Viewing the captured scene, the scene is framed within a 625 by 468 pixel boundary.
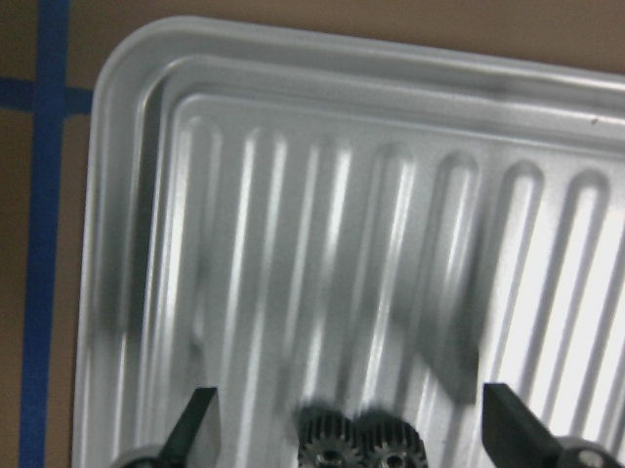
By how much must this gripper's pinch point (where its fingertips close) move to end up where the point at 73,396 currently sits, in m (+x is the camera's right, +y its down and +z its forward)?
(-0.099, 0.001, 0.003)

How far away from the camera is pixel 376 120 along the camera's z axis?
141mm

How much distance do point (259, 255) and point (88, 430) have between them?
0.292ft

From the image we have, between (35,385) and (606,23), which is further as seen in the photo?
(35,385)

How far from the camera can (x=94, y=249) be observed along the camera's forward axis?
0.486ft

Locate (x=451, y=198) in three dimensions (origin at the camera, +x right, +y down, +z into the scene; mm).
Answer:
(43, -11, 144)

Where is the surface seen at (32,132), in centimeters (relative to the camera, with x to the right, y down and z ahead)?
(-9.2, -3.3, 14.7)

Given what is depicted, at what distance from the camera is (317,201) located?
14.5 cm

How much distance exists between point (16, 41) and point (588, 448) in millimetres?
197

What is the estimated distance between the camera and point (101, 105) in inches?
5.30

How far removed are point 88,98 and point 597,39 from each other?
0.520 feet

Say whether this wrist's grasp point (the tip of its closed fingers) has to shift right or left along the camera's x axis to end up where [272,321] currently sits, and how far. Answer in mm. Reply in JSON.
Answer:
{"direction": "left", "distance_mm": 26}

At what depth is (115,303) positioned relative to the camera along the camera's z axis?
0.153m

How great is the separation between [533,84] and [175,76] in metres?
0.108

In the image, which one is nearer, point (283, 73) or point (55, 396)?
point (283, 73)

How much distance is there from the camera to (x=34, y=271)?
6.09 inches

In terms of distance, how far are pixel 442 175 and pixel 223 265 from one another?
7.7 cm

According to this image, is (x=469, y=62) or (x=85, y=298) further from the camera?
(x=85, y=298)

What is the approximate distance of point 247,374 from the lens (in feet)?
0.513

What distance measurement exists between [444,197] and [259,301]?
2.73 inches

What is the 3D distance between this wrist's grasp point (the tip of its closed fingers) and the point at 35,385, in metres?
0.111

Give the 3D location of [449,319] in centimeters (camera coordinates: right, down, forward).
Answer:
(4.5, 2.8, 15.0)

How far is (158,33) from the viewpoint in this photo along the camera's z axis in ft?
0.428

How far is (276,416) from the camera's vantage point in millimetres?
158
